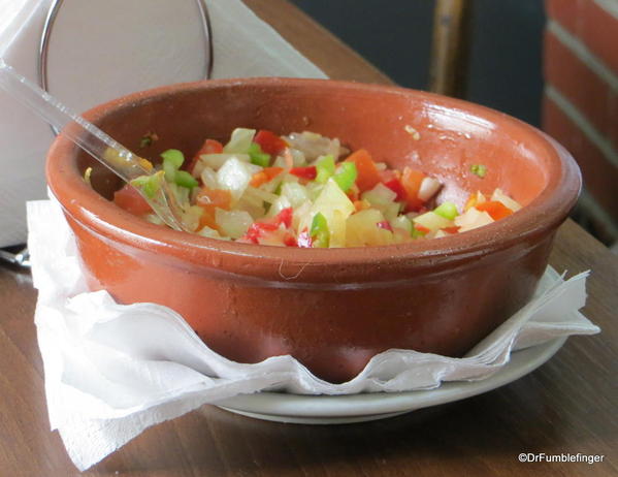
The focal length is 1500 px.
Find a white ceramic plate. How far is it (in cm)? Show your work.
Pixel: (382, 400)
Endpoints: (221, 406), (564, 341)
Apparent size = sqrt((564 - 221)^2 + (406 - 341)^2) = 349 px
Real size: about 10.4 cm
Distance from the camera = focal length * real size / apparent size = 1500 * 10.4 / 349 = 44.7 cm
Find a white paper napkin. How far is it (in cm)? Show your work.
Pixel: (193, 374)
Endpoints: (40, 349), (597, 328)
Apparent size = sqrt((597 - 40)^2 + (349 - 328)^2) = 557 px
Real size: about 16.6 cm
Distance from the camera = focal length * real size / apparent size = 1500 * 16.6 / 557 = 44.7 cm
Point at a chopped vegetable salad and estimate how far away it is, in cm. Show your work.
Pixel: (306, 193)
Endpoints: (124, 187), (517, 209)
Apparent size = sqrt((517 - 124)^2 + (209 - 187)^2) = 394 px
Real size: about 14.3 cm
Distance from the camera = focal length * real size / apparent size = 1500 * 14.3 / 394 = 54.4 cm
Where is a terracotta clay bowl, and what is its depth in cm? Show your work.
Pixel: (324, 281)
Endpoints: (64, 211), (551, 231)
Apparent size = sqrt((551 - 64)^2 + (231 - 211)^2) = 487 px
Real size: about 14.8 cm
Distance from the camera = focal length * real size / apparent size = 1500 * 14.8 / 487 = 45.6 cm
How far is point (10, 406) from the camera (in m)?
0.474
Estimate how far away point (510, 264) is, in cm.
45.7
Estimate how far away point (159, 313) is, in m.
0.437
